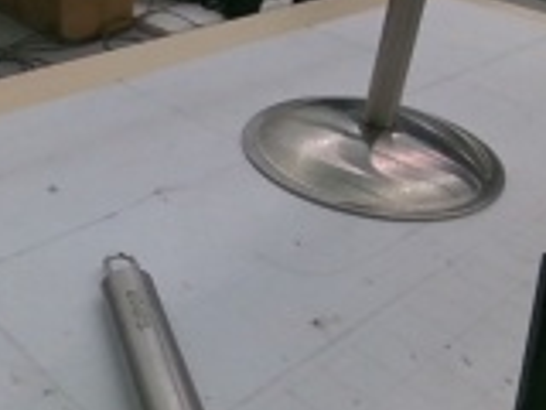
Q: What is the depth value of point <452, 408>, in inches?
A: About 11.2 in.
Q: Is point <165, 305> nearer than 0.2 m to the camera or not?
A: No.
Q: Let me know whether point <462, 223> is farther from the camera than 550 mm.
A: No.
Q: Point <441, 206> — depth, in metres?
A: It's 0.404 m away.
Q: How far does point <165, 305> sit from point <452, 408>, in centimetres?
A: Just about 11.7 cm.
